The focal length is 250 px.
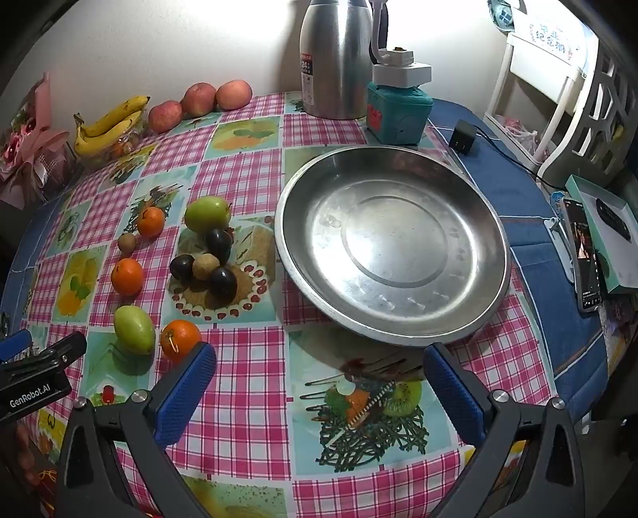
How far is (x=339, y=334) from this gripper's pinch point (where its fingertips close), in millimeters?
66

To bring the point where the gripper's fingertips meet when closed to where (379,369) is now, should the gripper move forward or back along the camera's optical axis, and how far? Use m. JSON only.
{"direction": "forward", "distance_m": 0.042}

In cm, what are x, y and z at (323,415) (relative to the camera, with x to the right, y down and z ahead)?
(0.4, 10.0, 15.2)

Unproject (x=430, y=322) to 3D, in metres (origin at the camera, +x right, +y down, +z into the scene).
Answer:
(0.095, 0.041, 0.188)

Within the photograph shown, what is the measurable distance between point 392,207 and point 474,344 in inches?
6.55

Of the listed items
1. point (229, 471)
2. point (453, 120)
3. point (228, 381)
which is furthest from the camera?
point (453, 120)

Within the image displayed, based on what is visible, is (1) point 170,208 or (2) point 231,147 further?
(2) point 231,147

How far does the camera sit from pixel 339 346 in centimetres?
18.5

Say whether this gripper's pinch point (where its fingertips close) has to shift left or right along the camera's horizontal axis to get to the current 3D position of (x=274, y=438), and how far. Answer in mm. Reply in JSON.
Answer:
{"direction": "left", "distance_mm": 32}

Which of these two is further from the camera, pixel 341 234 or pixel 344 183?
pixel 344 183

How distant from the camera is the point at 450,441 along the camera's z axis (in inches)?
5.15

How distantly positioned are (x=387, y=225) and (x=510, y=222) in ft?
0.625

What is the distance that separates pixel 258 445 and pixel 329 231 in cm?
20.1

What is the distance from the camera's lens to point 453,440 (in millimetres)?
131

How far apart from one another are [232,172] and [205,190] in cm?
4.4

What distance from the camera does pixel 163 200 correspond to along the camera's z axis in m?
0.275

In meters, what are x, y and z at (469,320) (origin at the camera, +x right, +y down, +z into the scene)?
(0.119, 0.036, 0.164)

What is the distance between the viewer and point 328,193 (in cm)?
25.9

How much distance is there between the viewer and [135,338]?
0.520 ft

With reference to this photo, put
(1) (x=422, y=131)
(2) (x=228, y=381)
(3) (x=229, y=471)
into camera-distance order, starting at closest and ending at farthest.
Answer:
(3) (x=229, y=471)
(2) (x=228, y=381)
(1) (x=422, y=131)

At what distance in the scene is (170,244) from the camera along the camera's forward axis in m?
0.240

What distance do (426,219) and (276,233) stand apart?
16.5cm

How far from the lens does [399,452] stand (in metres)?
0.132

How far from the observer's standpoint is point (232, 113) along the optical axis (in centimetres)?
38.4

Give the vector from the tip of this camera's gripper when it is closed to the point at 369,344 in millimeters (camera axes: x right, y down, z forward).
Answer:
(40, 19, 56)

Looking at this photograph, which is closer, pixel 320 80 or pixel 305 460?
pixel 305 460
